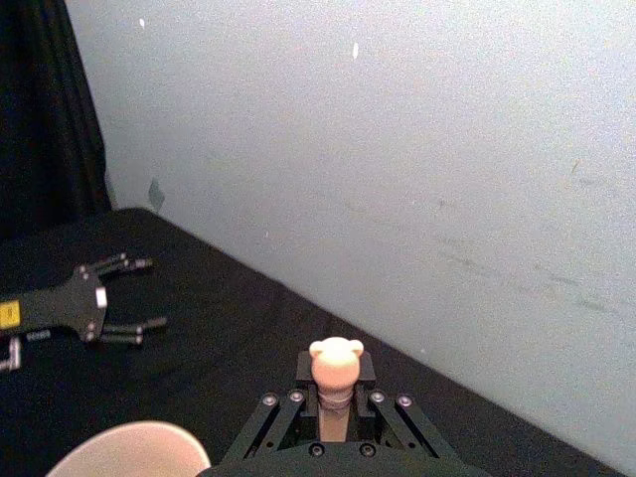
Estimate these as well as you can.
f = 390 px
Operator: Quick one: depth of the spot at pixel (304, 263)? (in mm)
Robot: That's 605 mm.
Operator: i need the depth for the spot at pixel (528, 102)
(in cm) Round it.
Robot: The spot at pixel (528, 102) sits about 34 cm away.
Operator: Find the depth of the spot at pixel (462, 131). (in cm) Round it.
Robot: It's 39 cm away.
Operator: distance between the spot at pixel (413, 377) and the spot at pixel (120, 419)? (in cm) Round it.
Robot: 34 cm
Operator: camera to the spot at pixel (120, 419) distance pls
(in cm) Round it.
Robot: The spot at pixel (120, 419) sits about 42 cm away.
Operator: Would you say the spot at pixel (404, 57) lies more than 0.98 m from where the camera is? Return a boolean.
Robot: False
